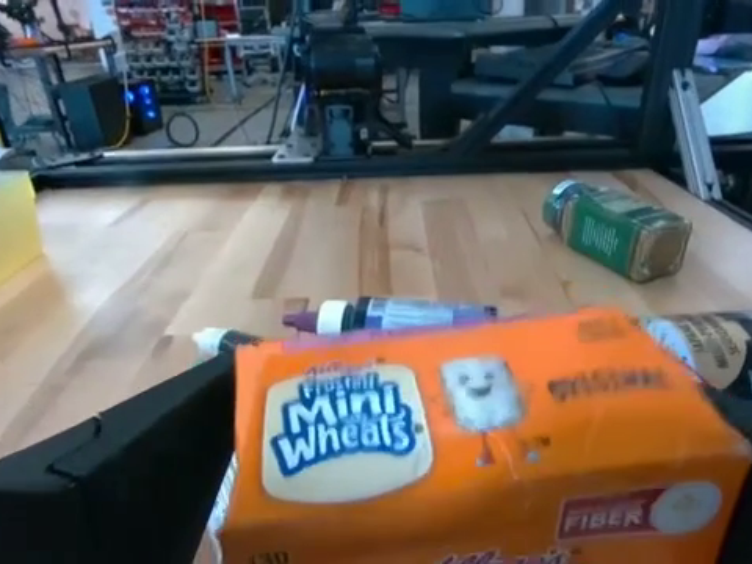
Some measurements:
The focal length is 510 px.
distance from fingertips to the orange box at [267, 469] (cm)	5.1
